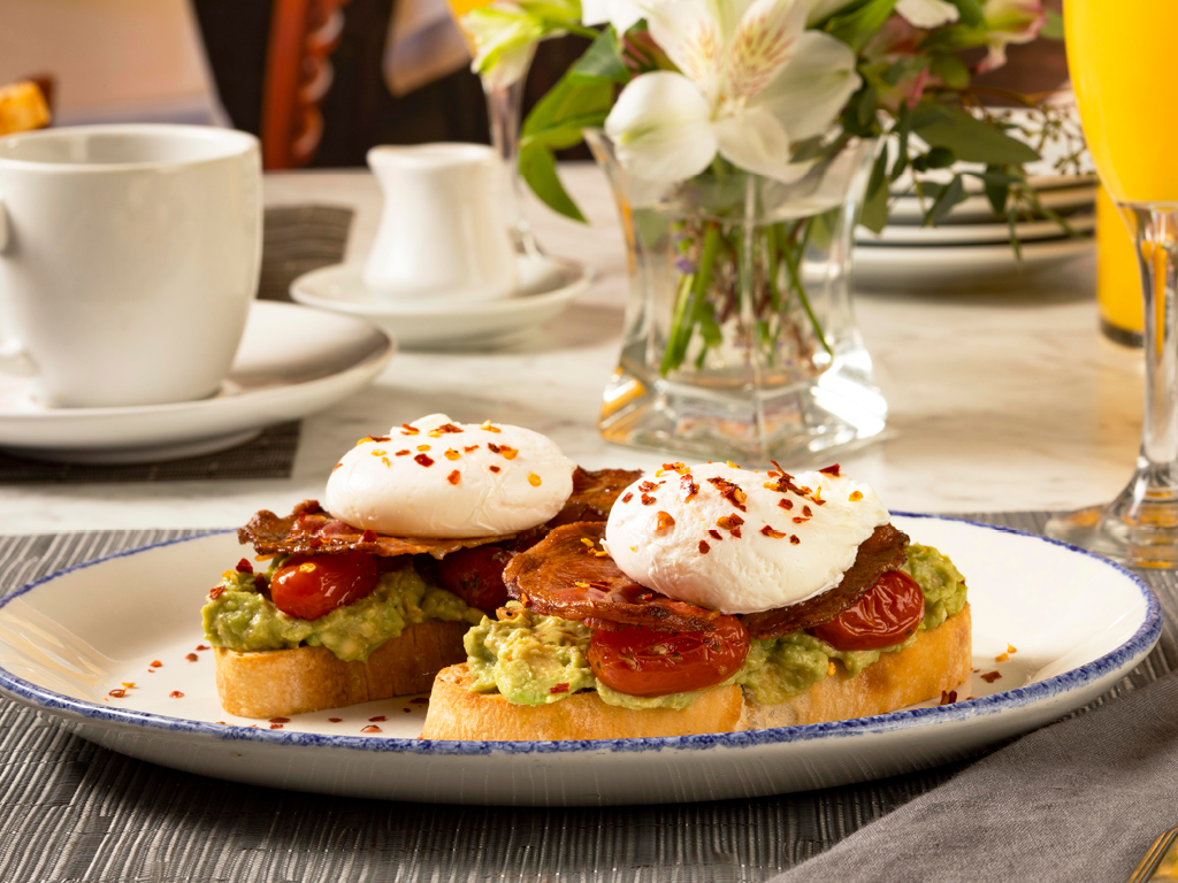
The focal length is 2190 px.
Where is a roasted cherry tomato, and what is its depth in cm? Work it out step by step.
Position in the image: (667, 658)
Opposite edges: (589, 665), (747, 651)
Span in pixels = √((747 − 589)² + (665 − 651)²) = 159 px
Real span ≈ 3.5 cm
Distance = focal length × real span ÷ span in pixels = 2190 × 3.5 ÷ 159 = 48.2 cm
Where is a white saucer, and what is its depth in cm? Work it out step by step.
Position in the image: (449, 315)
Opposite edges: (291, 297), (588, 285)
Span in pixels = √((588 − 291)² + (297 − 285)²) = 297 px
Real span ≈ 12.5 cm
Distance = focal length × real span ÷ span in pixels = 2190 × 12.5 ÷ 297 = 92.2 cm
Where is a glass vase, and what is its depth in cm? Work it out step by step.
Position in the image: (741, 313)
Opposite edges: (741, 173), (743, 463)
Span in pixels = √((743 − 741)² + (463 − 173)²) = 290 px
Real span ≈ 9.9 cm
Distance = focal length × real span ÷ span in pixels = 2190 × 9.9 ÷ 290 = 74.8 cm
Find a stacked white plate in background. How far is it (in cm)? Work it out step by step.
Position in the image: (976, 238)
Opposite edges: (855, 261), (1093, 216)
Span in pixels = √((1093 − 855)² + (261 − 216)²) = 242 px
Real span ≈ 10.6 cm
Distance = focal length × real span ÷ span in pixels = 2190 × 10.6 ÷ 242 = 95.9 cm
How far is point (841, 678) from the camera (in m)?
0.515
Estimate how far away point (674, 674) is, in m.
0.486
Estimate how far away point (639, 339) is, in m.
0.765
